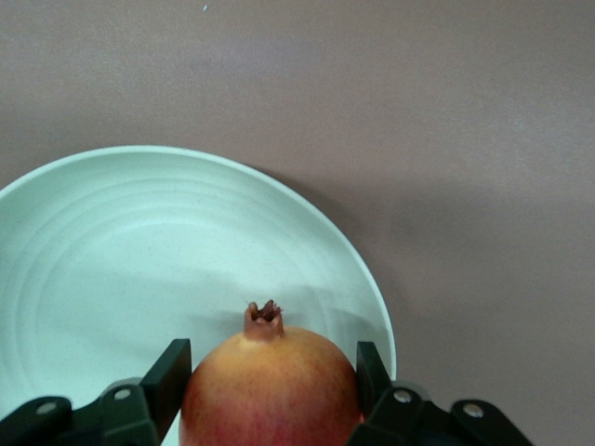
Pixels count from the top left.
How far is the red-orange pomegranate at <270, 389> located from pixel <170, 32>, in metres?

0.161 m.

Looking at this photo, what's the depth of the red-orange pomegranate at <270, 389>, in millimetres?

120 mm.

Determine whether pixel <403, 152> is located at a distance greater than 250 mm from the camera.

Nope.

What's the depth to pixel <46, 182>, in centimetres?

15.6 cm.

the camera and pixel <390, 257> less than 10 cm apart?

Nope.

